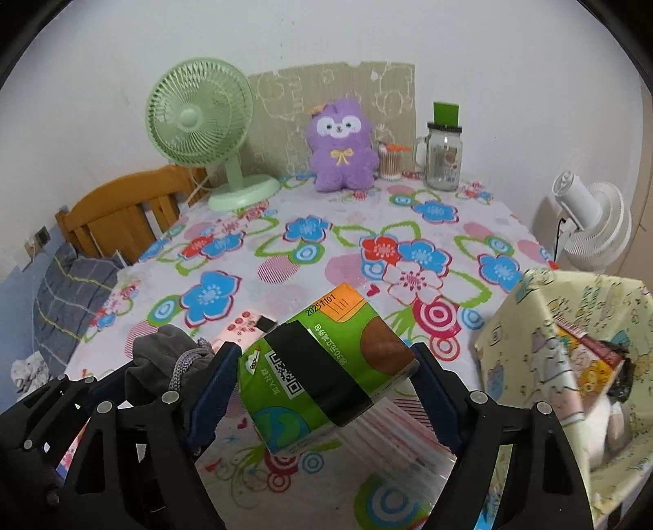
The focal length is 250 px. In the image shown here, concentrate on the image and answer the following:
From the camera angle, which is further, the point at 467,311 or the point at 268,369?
the point at 467,311

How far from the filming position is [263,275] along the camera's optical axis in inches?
11.86

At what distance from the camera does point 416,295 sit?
24.9 cm

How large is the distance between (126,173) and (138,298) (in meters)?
0.611

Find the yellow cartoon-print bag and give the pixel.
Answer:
(571, 367)

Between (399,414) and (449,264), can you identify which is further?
(449,264)

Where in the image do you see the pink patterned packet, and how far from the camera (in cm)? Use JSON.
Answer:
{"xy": [245, 326], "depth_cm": 23.1}

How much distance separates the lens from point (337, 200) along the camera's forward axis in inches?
17.60

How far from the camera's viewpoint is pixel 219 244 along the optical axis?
0.376 meters

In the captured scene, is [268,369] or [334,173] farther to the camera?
[334,173]

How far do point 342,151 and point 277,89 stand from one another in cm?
24.5

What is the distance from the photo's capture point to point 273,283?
286mm

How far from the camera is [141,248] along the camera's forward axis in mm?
754

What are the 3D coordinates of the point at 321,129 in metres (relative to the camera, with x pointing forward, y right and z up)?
(0.449, -0.006, 0.306)

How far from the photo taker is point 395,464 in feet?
0.431

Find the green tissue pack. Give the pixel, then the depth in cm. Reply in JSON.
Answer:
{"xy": [323, 367], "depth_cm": 9.7}

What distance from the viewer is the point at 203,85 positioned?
11.02 inches

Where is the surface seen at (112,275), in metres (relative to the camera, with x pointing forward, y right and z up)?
(0.671, -0.770, 0.016)

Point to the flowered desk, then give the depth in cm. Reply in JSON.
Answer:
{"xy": [347, 245], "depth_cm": 32.9}

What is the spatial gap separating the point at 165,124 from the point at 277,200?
277mm

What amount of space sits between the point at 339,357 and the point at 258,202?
0.454 meters
